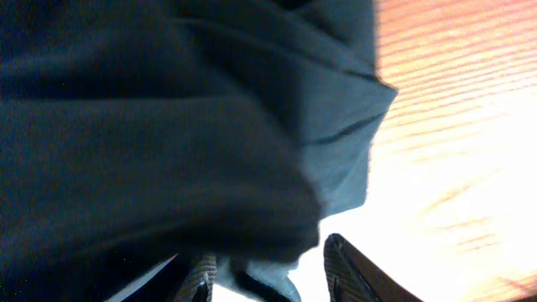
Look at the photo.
Identify whether the fabric at (193, 109) is left or right of the gripper in the image.
Left
Would a 30 millimeters advance of the TCP along its approach vector fall short of the fabric at (193, 109)? (Y/N)
Y
